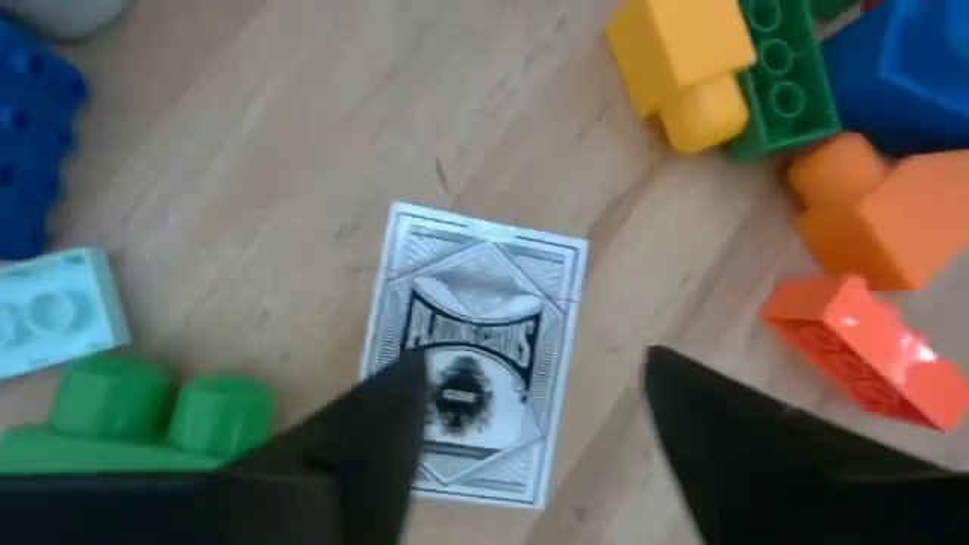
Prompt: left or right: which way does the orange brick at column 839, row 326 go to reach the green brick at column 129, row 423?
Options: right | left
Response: left

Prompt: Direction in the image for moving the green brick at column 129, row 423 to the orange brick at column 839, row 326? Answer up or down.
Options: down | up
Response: up

